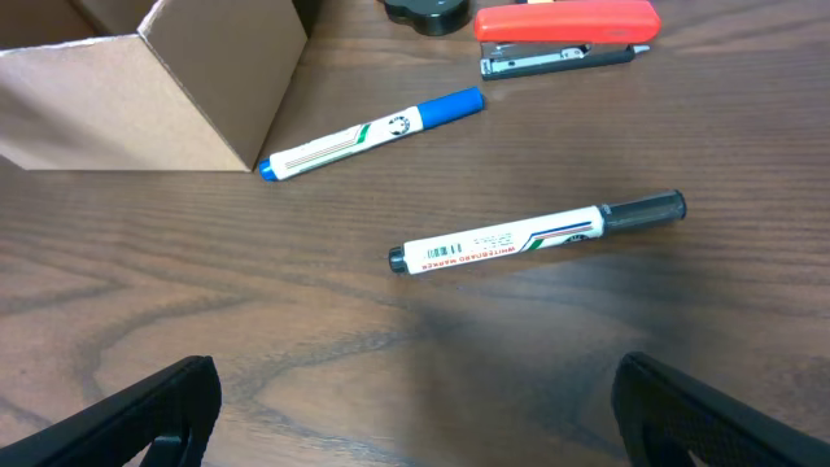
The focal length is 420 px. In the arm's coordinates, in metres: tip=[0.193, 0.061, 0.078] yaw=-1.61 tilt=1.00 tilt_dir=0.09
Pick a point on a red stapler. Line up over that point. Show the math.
Red stapler: at (558, 36)
Spot straight below the gripper: (454, 435)
Error right in the picture: about 0.073 m
Error up in the picture: about 0.204 m
Picture right, in the arm's axes = (cos(yaw), sin(yaw)) = (cos(-1.61), sin(-1.61)) = (-0.039, -0.999)
Picture up, in the arm's axes = (-sin(yaw), cos(yaw)) = (0.999, -0.039)
Move = error right * picture right + error up * picture up = 0.073 * (-0.039, -0.999) + 0.204 * (0.999, -0.039) = (0.201, -0.081) m
New position = tip + move = (0.193, 0.061) + (0.201, -0.081) = (0.394, -0.020) m
Distance to move = sqrt(0.201^2 + (-0.081)^2) = 0.217 m
Lined up before the move (within 0.02 m)? 0.217 >= 0.02, so no
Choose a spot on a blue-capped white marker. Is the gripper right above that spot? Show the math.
Blue-capped white marker: at (436, 112)
Spot straight below the gripper: (454, 435)
Error right in the picture: about -0.001 m
Error up in the picture: about 0.171 m
Picture right, in the arm's axes = (cos(yaw), sin(yaw)) = (cos(-1.61), sin(-1.61)) = (-0.039, -0.999)
Picture up, in the arm's axes = (-sin(yaw), cos(yaw)) = (0.999, -0.039)
Move = error right * picture right + error up * picture up = -0.001 * (-0.039, -0.999) + 0.171 * (0.999, -0.039) = (0.171, -0.006) m
New position = tip + move = (0.193, 0.061) + (0.171, -0.006) = (0.364, 0.055) m
Distance to move = sqrt(0.171^2 + (-0.006)^2) = 0.171 m
Lined up (within 0.02 m)? 0.171 >= 0.02, so no
